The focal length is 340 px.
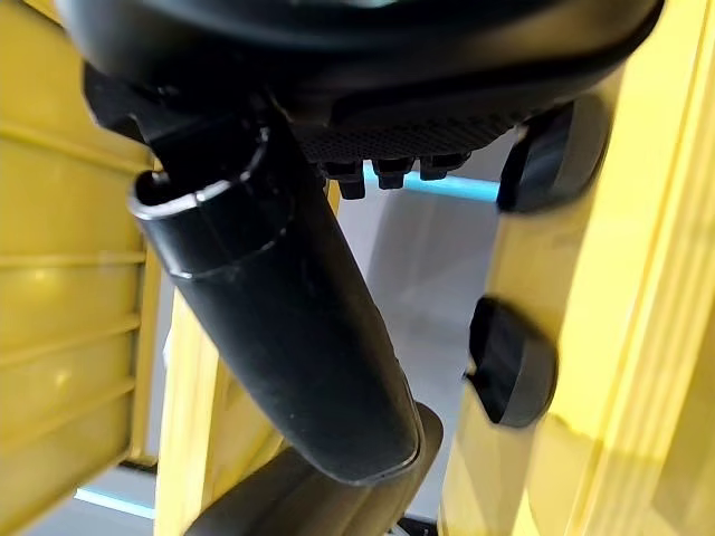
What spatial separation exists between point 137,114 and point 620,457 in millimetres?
371

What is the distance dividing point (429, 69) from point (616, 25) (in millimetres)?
26

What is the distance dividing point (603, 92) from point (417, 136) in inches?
17.78

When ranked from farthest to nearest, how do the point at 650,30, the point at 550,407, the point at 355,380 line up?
the point at 550,407, the point at 355,380, the point at 650,30

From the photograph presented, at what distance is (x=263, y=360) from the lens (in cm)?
7.0

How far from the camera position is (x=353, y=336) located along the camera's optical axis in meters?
0.073

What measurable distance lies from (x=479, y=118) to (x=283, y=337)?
0.181 feet

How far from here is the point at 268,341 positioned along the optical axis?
6.7 centimetres

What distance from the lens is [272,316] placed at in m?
0.064

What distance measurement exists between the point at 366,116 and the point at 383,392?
61 millimetres

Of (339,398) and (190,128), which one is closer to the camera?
(190,128)

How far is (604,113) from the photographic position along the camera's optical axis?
0.366m

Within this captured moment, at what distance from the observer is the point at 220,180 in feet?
0.173

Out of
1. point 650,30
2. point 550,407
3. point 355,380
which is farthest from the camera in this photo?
point 550,407

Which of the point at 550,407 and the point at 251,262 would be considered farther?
the point at 550,407

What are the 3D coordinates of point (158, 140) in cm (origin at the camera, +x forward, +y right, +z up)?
(5.2, -3.1, 2.1)

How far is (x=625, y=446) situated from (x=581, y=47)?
33.4cm

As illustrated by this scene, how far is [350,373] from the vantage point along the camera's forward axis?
0.075 meters

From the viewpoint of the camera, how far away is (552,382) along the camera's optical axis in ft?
1.229

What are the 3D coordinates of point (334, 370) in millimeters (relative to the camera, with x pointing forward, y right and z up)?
(74, -5, -20)

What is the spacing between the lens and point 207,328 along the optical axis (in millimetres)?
68

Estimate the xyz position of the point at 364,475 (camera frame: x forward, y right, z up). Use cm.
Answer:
(9.3, 0.2, -5.4)

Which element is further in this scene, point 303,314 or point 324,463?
point 324,463
